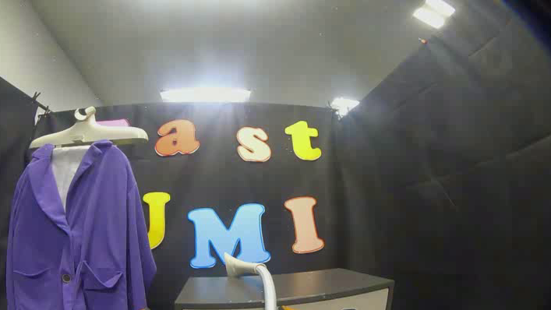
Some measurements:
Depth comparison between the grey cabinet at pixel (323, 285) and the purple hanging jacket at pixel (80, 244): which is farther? grey cabinet
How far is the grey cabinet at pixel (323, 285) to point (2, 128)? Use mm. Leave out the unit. 1596
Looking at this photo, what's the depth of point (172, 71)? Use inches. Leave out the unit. 112.7
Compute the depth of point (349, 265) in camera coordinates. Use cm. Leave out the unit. 98.2
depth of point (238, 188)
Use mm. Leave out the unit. 1170
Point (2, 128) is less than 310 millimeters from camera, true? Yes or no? No.
